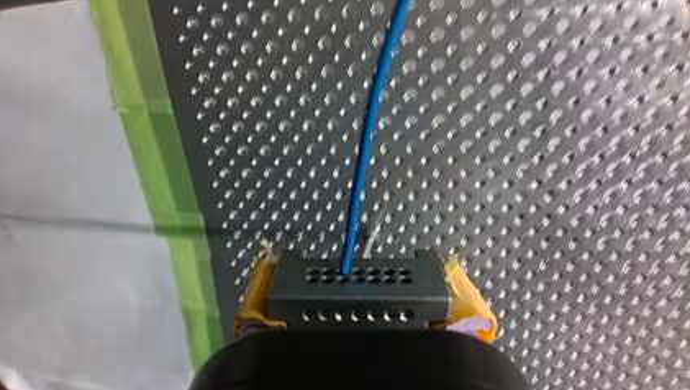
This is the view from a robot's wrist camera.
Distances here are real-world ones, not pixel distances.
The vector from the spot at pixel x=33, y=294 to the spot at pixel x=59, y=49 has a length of 29.4 centimetres.
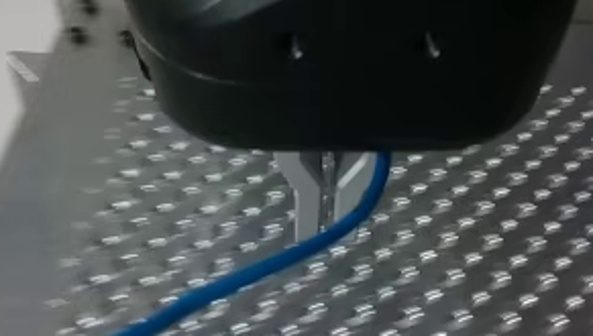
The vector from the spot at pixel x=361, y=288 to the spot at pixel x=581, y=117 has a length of 17.3 centimetres.
